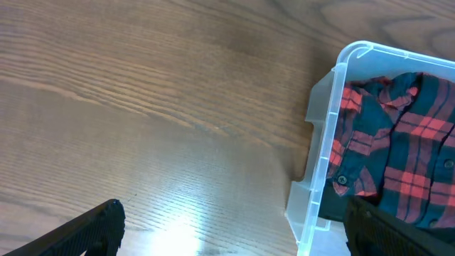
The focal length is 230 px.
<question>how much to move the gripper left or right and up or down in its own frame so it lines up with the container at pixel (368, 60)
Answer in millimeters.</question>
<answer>right 172 mm; up 24 mm</answer>
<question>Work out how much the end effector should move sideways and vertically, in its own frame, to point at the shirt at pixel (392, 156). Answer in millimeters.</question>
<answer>right 206 mm; down 85 mm</answer>
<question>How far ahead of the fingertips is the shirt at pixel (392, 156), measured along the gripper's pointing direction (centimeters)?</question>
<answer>17.1 cm</answer>
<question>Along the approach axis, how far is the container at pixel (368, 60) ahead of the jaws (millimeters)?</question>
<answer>218 mm</answer>
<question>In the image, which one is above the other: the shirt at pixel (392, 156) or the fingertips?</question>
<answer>the shirt at pixel (392, 156)</answer>
